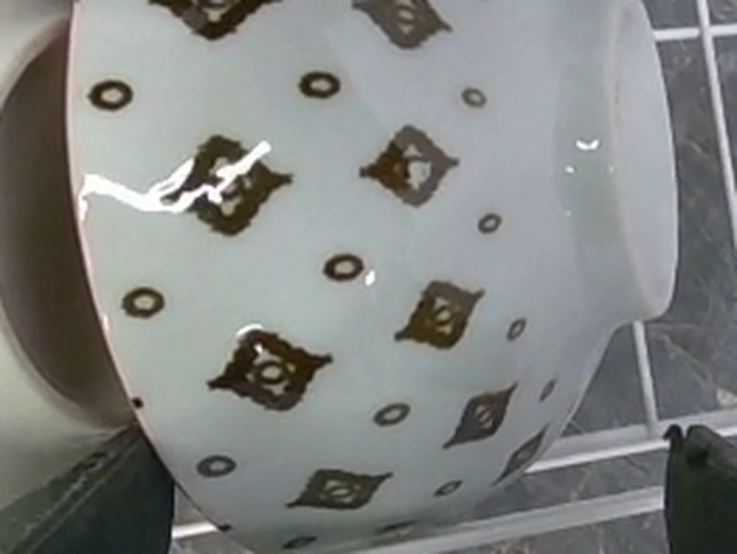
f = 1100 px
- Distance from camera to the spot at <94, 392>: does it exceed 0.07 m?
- yes
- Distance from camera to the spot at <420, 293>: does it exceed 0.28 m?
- no
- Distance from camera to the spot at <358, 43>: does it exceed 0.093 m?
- yes
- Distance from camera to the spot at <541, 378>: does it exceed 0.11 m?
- yes
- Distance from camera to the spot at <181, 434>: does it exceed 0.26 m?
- no
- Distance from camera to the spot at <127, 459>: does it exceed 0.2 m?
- no
